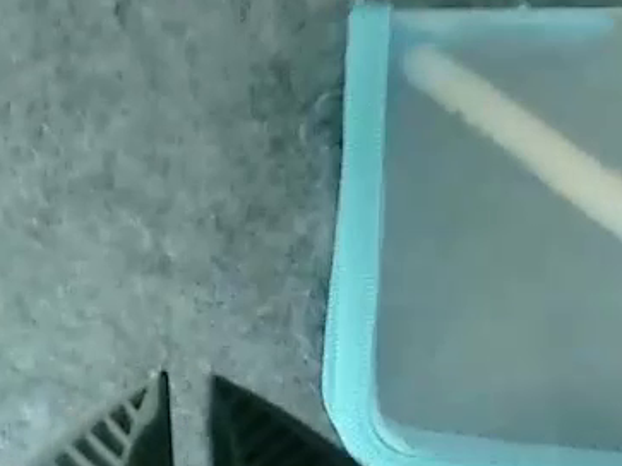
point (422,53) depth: 223 mm
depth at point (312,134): 224 mm
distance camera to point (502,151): 219 mm
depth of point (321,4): 228 mm
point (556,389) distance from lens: 213 mm
